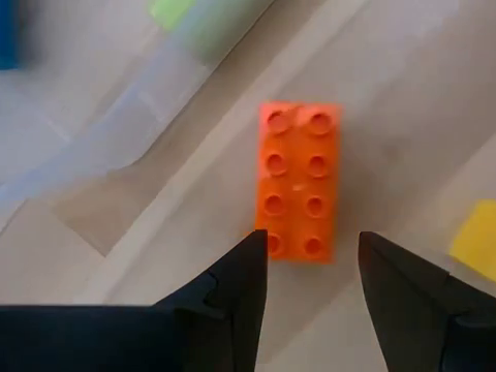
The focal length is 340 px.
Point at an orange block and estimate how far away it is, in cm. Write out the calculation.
Pixel: (297, 182)
Opposite edges: (294, 261), (300, 102)
Size in the image = sqrt((300 - 294)^2 + (261 - 102)^2) = 159 px
Real size: about 6.3 cm
Depth = focal length * real size / size in the image = 340 * 6.3 / 159 = 13.5 cm
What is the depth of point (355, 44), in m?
0.144
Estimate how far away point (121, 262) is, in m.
0.161
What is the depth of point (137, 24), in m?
0.148
